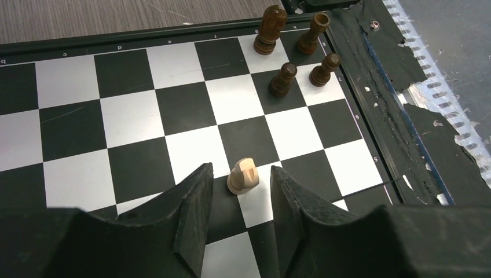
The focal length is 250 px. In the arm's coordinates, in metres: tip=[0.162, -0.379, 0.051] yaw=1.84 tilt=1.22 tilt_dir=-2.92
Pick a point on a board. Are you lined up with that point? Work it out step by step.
Board: pixel (125, 110)
Spot straight below the gripper: (240, 170)
Error right in the image ≈ -0.076 m
Error up in the image ≈ 0.042 m
Image right, in the arm's axes = (cos(yaw), sin(yaw)) = (cos(1.84), sin(1.84)) = (-0.266, 0.964)
Image up, in the arm's axes = (-sin(yaw), cos(yaw)) = (-0.964, -0.266)
Move = error right * image right + error up * image up = -0.076 * (-0.266, 0.964) + 0.042 * (-0.964, -0.266) = (-0.020, -0.084) m
Goal = tip + move = (0.162, -0.379) + (-0.020, -0.084) = (0.142, -0.463) m
Distance to move = sqrt((-0.020)^2 + (-0.084)^2) = 0.086 m
Lined up (within 0.02 m)? 0.086 >= 0.02, so no
